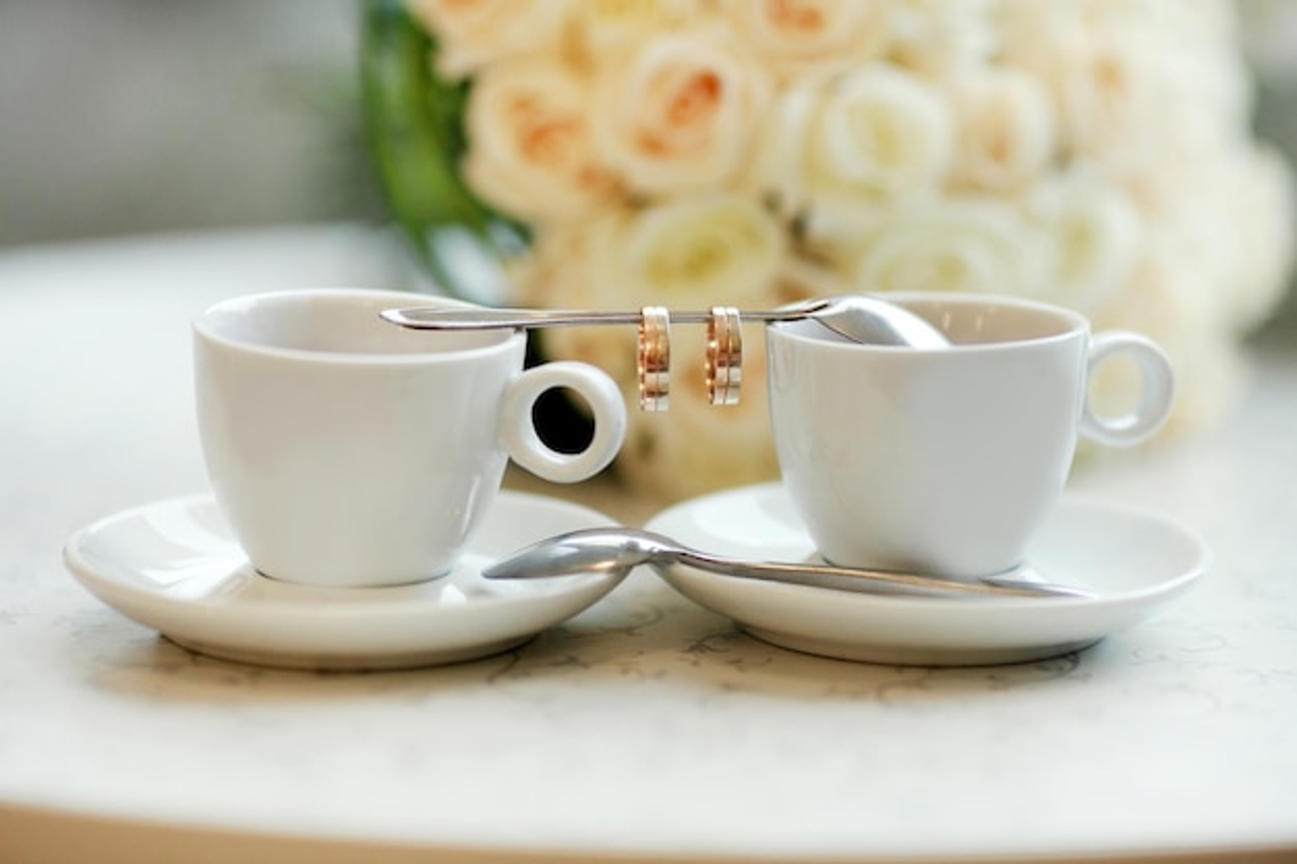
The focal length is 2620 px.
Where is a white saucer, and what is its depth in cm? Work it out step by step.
Location: (939, 622)
Edges: (666, 577), (1188, 585)
Size in the image = sqrt((1188 - 666)**2 + (585 - 577)**2) = 522 px
True size ~ 10.9 cm
Depth = focal length * true size / size in the image = 2620 * 10.9 / 522 = 54.7 cm
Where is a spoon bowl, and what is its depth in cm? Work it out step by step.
Location: (877, 322)
Edges: (806, 315), (949, 342)
Size in the image = sqrt((949 - 806)**2 + (342 - 315)**2) = 146 px
True size ~ 3.1 cm
Depth = focal length * true size / size in the image = 2620 * 3.1 / 146 = 55.6 cm
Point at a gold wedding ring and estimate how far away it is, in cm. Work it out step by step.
Location: (655, 357)
Edges: (653, 409), (655, 307)
Size in the image = sqrt((655 - 653)**2 + (409 - 307)**2) = 102 px
True size ~ 2.1 cm
Depth = focal length * true size / size in the image = 2620 * 2.1 / 102 = 53.9 cm
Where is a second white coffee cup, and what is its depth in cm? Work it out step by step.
Location: (371, 434)
Edges: (202, 425), (620, 442)
Size in the image = sqrt((620 - 202)**2 + (442 - 425)**2) = 418 px
True size ~ 8.6 cm
Depth = focal length * true size / size in the image = 2620 * 8.6 / 418 = 53.9 cm
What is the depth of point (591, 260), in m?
0.662
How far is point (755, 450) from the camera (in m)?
0.673
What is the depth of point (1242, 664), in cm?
55.2
